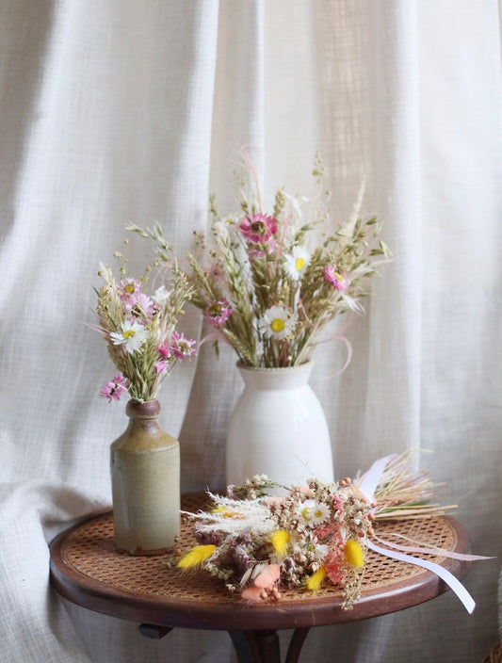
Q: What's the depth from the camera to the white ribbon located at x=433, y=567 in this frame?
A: The camera's distance to the white ribbon located at x=433, y=567 comes out to 1.48 m.
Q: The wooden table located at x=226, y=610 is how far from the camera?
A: The wooden table located at x=226, y=610 has a depth from the camera of 1.40 m.
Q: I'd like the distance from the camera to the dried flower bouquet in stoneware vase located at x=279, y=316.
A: The dried flower bouquet in stoneware vase located at x=279, y=316 lies at roughly 1.60 m from the camera.
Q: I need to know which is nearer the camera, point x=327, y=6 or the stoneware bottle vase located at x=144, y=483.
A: Depth-wise, of point x=327, y=6 and the stoneware bottle vase located at x=144, y=483, the nearer is the stoneware bottle vase located at x=144, y=483.
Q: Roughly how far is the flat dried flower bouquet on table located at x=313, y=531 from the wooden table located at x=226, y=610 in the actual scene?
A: The flat dried flower bouquet on table located at x=313, y=531 and the wooden table located at x=226, y=610 are 0.13 m apart.
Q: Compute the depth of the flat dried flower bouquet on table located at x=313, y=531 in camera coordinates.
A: The flat dried flower bouquet on table located at x=313, y=531 is at a depth of 1.43 m.
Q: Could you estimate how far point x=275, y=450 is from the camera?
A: The camera sees point x=275, y=450 at a depth of 1.62 m.
